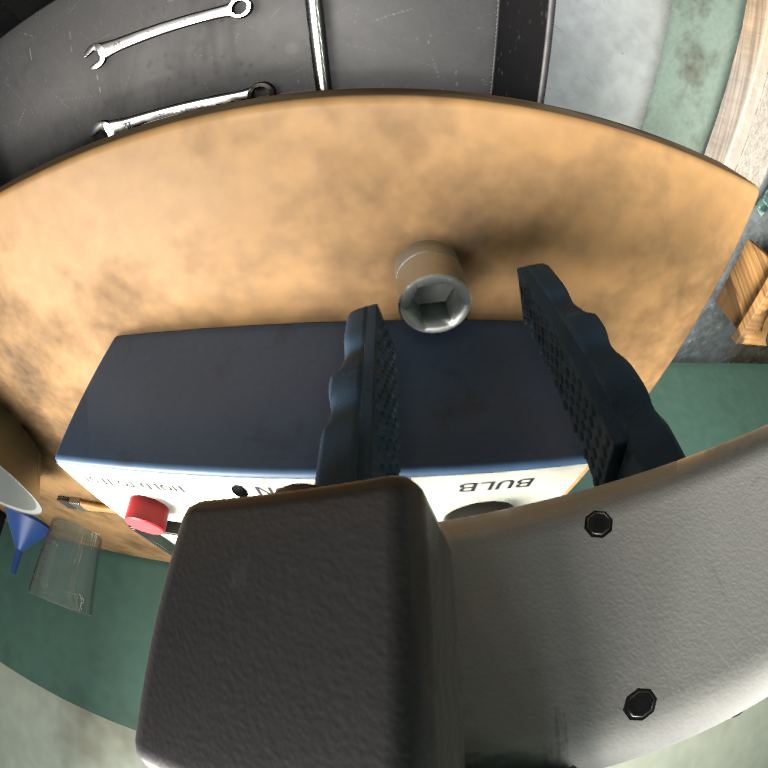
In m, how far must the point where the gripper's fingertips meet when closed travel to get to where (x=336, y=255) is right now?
0.040

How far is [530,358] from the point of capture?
0.513ft

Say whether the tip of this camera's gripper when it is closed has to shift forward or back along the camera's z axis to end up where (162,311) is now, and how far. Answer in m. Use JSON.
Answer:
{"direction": "forward", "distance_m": 0.027}

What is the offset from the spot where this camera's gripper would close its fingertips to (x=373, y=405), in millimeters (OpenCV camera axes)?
(-4, 26, -43)

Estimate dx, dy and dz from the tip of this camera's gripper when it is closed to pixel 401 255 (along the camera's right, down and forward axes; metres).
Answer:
(0.005, -0.031, 0.010)

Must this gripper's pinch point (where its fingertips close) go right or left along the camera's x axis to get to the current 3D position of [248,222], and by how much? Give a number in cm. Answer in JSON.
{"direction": "left", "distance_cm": 5.5}

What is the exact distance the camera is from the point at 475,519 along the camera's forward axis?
5.4cm

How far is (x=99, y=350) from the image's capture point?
0.178 metres

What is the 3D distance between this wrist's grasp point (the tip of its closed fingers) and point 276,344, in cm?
5.6

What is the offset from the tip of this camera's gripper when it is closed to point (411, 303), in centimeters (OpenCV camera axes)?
(0.9, -1.1, 1.0)

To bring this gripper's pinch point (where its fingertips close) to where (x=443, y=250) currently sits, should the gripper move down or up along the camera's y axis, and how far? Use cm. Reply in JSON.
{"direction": "up", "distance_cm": 3.1}

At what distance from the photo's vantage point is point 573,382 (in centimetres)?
8.3

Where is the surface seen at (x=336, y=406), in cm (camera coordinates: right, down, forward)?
(-1.2, 0.6, 9.6)

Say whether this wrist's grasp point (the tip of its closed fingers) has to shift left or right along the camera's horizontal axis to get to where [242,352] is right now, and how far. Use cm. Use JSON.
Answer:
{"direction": "left", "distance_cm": 6.4}

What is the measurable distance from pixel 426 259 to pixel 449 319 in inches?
1.00

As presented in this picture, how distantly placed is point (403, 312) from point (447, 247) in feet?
0.111

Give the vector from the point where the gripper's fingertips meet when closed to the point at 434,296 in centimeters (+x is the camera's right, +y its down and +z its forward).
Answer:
(1.9, -1.5, 1.4)

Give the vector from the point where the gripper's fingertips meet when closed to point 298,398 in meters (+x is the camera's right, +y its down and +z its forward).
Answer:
(-0.034, 0.026, 0.006)

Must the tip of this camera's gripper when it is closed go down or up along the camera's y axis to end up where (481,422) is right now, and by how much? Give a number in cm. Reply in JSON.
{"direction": "down", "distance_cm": 3.5}

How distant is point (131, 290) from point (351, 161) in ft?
0.394
